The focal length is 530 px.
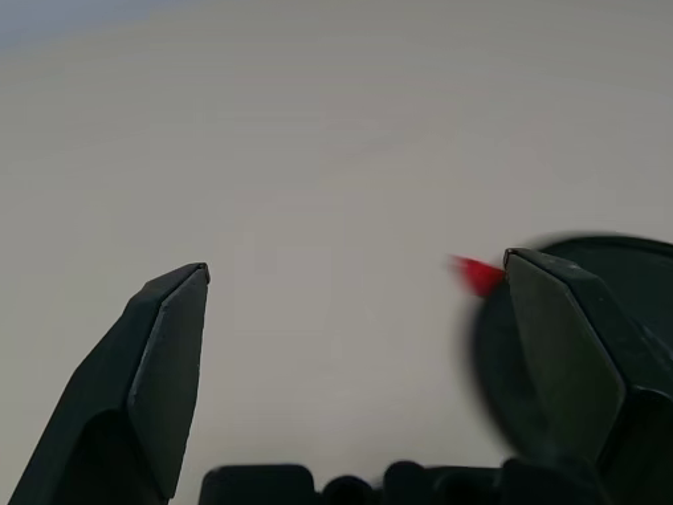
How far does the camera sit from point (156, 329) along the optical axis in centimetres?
9.1

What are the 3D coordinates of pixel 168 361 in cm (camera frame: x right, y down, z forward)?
(-3.1, 2.0, 9.5)

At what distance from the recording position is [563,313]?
95mm

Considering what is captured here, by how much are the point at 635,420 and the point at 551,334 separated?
0.082 ft

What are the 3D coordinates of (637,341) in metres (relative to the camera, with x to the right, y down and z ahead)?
(0.048, 0.014, 0.084)

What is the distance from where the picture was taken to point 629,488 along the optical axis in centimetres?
7.9

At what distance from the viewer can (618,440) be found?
7.9 centimetres

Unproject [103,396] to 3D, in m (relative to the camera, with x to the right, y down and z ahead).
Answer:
(-0.034, 0.021, 0.076)

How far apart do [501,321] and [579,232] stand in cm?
11.0

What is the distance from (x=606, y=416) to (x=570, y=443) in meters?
0.013

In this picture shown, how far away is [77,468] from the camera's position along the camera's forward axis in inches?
2.70

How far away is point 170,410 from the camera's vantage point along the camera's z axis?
9.2 cm

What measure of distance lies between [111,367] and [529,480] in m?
0.062

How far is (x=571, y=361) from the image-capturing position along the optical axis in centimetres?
9.2

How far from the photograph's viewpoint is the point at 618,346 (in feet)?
0.271

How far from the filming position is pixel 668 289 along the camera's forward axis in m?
0.307
